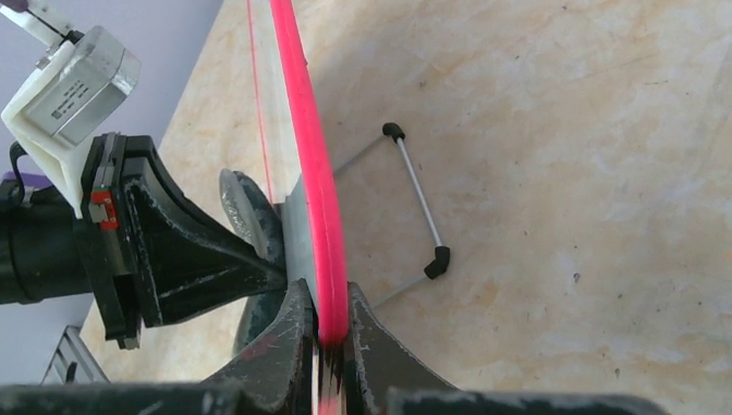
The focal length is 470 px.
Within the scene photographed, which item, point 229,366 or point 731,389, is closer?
point 229,366

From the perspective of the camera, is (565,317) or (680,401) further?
(565,317)

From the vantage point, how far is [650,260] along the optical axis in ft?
0.853

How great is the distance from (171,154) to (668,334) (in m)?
0.715

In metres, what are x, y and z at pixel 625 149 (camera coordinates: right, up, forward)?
(0.157, 0.035, 0.291)

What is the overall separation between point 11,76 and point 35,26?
657 mm

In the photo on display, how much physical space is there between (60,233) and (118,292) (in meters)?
0.039

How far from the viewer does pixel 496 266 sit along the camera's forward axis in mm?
318

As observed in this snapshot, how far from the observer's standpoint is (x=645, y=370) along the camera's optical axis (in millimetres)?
242

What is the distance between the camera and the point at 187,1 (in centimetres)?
86.2

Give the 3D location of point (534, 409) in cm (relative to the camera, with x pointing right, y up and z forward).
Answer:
(1.2, -1.4, 3.3)

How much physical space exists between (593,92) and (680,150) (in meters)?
0.071

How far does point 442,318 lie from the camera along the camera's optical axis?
32.8 cm

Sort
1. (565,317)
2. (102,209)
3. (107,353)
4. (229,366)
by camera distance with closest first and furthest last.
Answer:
(229,366), (102,209), (565,317), (107,353)

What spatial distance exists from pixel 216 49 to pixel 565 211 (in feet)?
2.199

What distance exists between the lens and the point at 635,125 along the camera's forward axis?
0.292 meters

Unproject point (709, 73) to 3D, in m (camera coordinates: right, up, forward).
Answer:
(0.195, 0.076, 0.276)

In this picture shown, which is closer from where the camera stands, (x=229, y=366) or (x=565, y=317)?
(x=229, y=366)

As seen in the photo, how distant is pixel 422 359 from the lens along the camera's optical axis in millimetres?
327

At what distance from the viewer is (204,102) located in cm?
74.2

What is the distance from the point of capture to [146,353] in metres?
0.585

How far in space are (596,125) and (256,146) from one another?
1.302 ft

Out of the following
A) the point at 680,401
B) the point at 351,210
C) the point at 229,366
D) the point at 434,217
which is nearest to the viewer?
the point at 229,366
